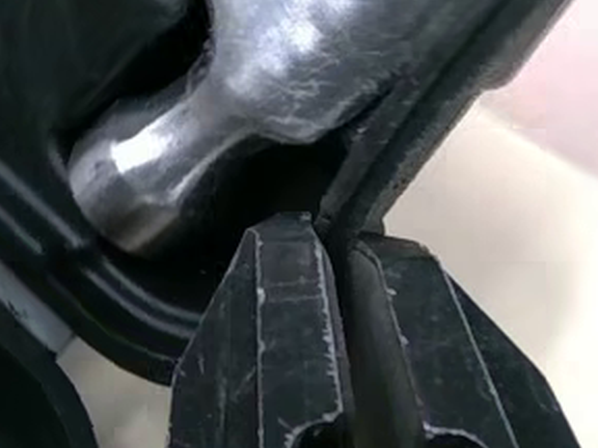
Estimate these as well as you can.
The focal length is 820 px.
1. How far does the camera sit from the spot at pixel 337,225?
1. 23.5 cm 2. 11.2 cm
2.
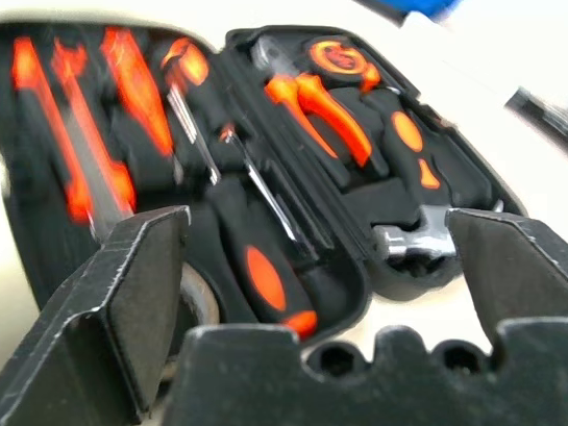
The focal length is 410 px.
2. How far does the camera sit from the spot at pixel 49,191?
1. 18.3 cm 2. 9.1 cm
1.
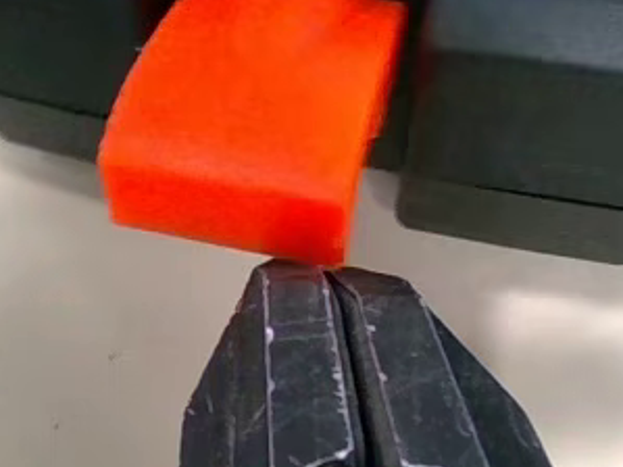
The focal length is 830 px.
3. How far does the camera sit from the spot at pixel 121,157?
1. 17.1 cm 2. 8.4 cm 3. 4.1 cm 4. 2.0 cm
2.
